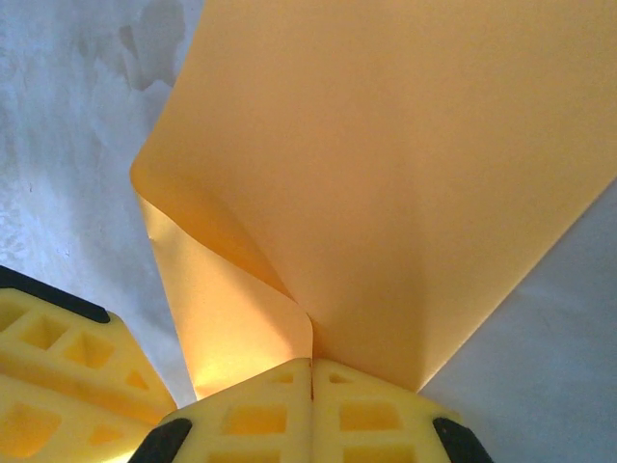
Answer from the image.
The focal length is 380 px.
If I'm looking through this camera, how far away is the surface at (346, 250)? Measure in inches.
around 3.2 in
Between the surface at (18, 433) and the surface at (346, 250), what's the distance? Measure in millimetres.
around 76 mm
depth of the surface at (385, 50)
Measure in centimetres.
around 7.1 cm
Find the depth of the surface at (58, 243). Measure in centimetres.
around 20.5 cm
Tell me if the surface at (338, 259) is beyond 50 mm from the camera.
yes
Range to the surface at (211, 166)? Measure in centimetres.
around 10.7 cm
